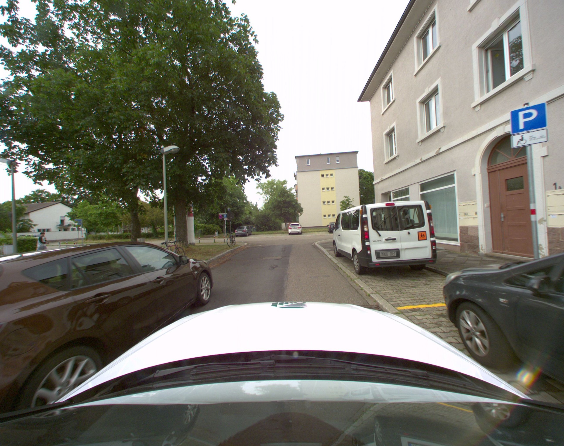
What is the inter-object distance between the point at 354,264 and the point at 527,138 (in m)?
4.31

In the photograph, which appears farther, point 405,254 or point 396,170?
point 396,170

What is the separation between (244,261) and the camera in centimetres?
946

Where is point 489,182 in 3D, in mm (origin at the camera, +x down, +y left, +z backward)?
(-1186, -6288, -6518)

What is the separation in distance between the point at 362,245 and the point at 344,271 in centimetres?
147

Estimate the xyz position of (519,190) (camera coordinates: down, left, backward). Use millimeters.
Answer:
(-823, -6261, -5646)

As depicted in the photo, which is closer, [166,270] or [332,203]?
[166,270]

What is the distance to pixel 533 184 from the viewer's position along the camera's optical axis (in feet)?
16.9

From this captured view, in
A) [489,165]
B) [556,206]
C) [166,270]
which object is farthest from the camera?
[489,165]

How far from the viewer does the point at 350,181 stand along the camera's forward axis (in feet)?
141

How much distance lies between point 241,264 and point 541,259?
26.2 feet

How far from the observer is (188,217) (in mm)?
15968

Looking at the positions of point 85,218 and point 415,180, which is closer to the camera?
point 415,180

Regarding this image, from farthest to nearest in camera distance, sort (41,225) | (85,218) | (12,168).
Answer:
(41,225) → (85,218) → (12,168)

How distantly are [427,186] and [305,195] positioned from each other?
34.5 meters

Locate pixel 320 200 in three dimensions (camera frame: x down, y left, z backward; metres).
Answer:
(-4.45, -7.22, -43.59)

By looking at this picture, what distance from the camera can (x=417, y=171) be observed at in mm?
9775

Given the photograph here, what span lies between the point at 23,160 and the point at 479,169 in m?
19.4

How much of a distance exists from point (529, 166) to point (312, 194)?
3880 cm

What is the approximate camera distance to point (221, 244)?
58.5ft

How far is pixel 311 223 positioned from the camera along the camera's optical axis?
144 ft

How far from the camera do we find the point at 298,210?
33.9 m

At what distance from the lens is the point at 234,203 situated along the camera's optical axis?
97.9 ft
